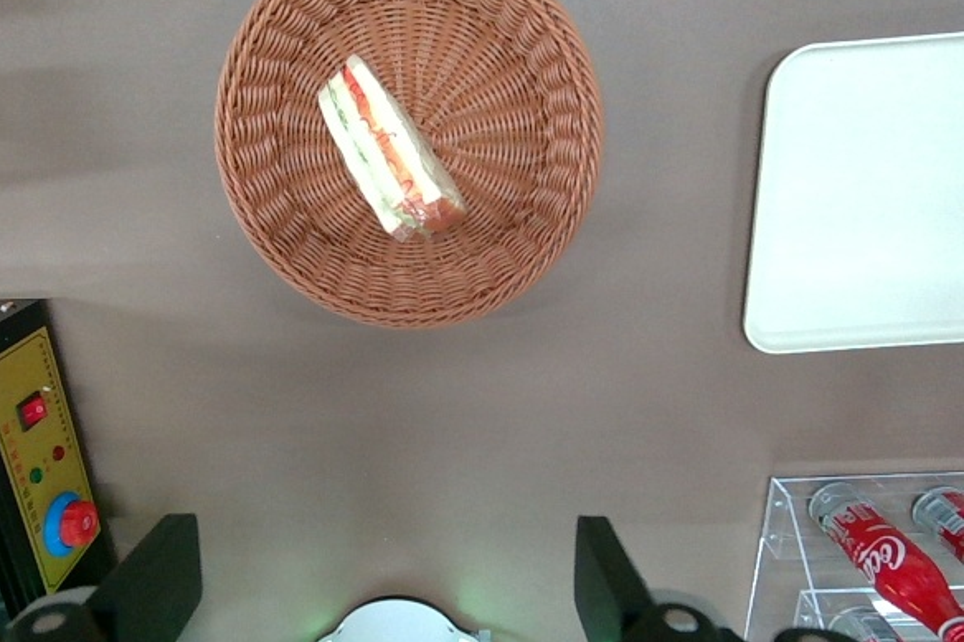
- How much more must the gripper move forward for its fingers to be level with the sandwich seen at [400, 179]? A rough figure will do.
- Still 29 centimeters.
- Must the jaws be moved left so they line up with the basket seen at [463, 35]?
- nope
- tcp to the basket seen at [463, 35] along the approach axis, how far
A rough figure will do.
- 37 centimeters from the fingertips.
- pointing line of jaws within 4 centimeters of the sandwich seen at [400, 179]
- nope
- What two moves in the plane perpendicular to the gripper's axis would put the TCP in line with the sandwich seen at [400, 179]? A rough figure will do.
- Move 1 centimeter left and 10 centimeters up.
